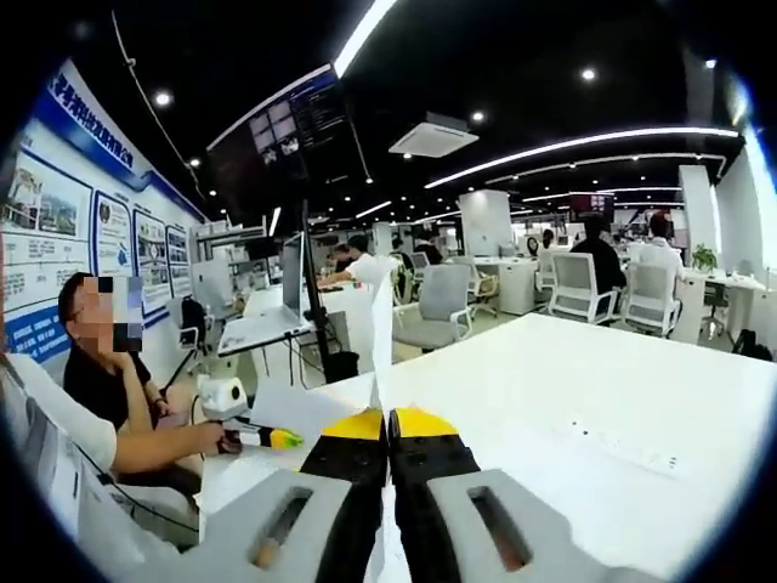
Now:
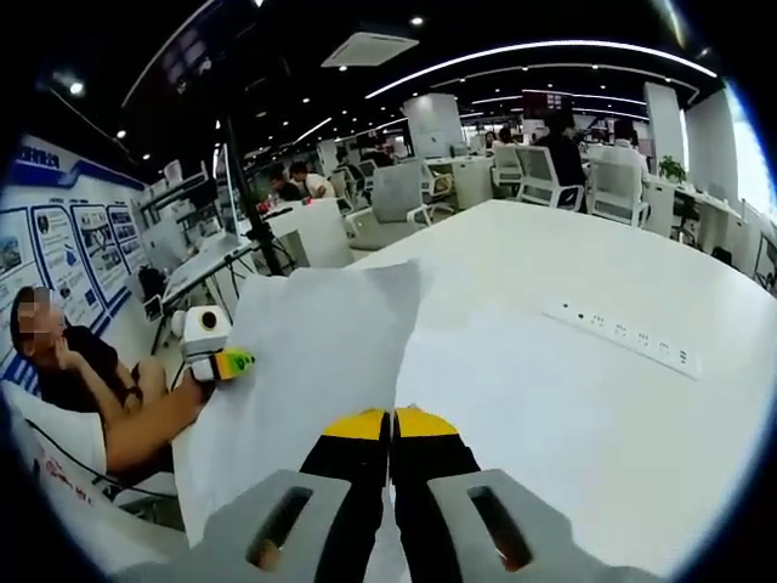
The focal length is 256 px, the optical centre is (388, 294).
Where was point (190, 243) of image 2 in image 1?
[236, 289]
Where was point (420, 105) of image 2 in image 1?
[475, 200]
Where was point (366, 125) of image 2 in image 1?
[421, 214]
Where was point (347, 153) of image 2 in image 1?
[402, 241]
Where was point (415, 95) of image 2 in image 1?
[471, 190]
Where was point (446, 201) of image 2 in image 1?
[489, 301]
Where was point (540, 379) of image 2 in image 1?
[539, 484]
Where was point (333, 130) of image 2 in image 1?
[390, 214]
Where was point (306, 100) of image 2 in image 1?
[370, 180]
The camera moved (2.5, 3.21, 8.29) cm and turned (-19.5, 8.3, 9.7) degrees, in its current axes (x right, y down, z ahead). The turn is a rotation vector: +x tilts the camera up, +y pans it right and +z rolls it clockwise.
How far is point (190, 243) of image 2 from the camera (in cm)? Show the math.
Same point in image 1: (236, 289)
Lens distortion: too large to triangulate
Estimated depth ~ 350.5 cm
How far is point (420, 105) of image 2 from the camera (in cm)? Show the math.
Same point in image 1: (475, 200)
Lens distortion: too large to triangulate
Estimated depth ~ 475.7 cm
